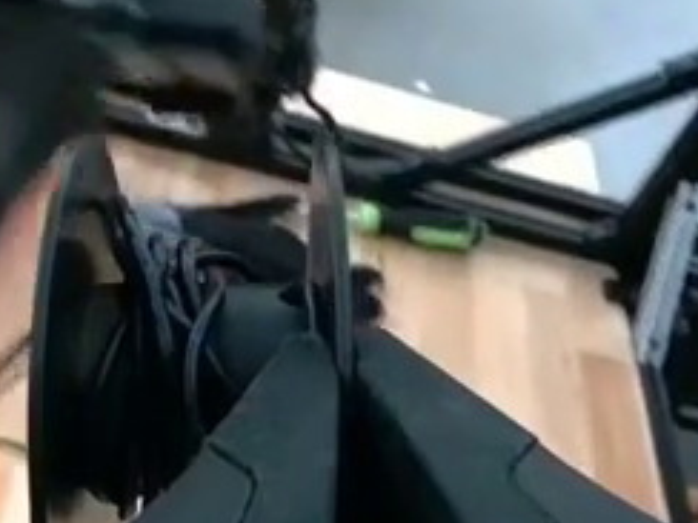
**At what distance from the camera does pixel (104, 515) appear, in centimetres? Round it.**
Somewhere near 13cm.

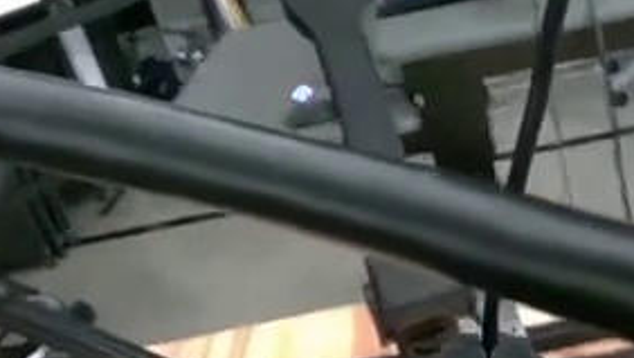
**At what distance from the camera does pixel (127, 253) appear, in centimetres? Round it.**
Somewhere near 281cm.

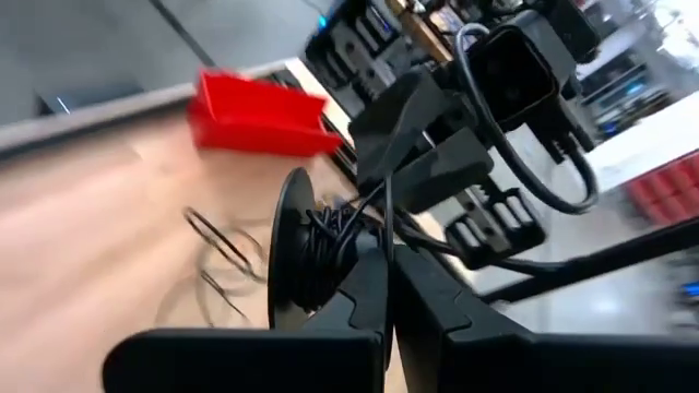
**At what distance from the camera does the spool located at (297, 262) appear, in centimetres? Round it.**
Somewhere near 13cm.

